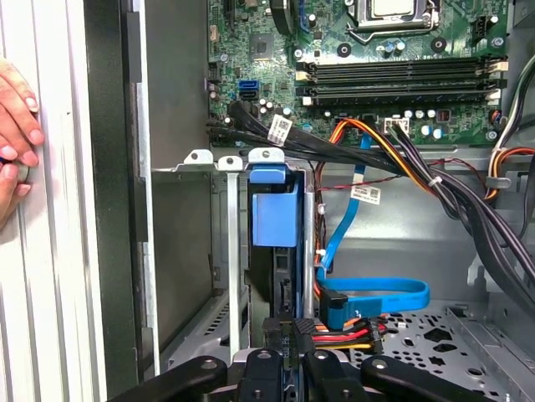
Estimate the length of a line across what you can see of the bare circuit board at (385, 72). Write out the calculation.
Real span ≈ 23.6 cm
Opposite edges: (210, 72), (501, 72)
Span in the image = 501 - 210 = 291 px
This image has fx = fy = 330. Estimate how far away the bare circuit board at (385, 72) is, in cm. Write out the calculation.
Distance from the camera = focal length * real span / span in the image = 330 * 23.6 / 291 = 26.8 cm
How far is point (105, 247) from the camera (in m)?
0.161
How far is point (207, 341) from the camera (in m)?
0.224
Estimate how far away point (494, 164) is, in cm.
25.3
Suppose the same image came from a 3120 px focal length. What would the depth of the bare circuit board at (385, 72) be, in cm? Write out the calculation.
Distance from the camera = focal length * real span / span in the image = 3120 * 23.6 / 291 = 253.0 cm
